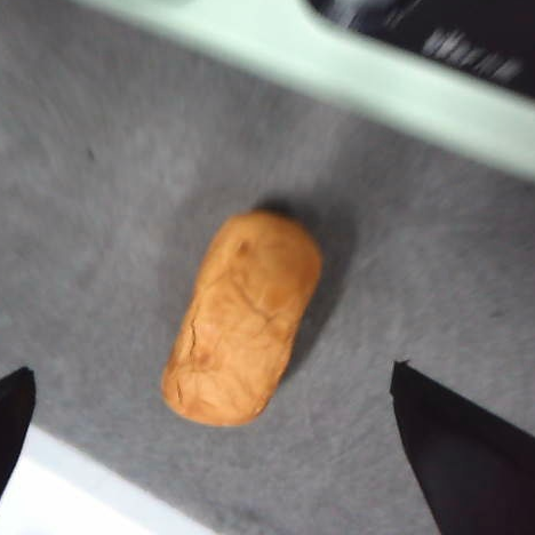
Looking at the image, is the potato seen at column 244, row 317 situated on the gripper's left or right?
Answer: Right, no doubt.
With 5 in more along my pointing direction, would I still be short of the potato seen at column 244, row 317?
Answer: No.
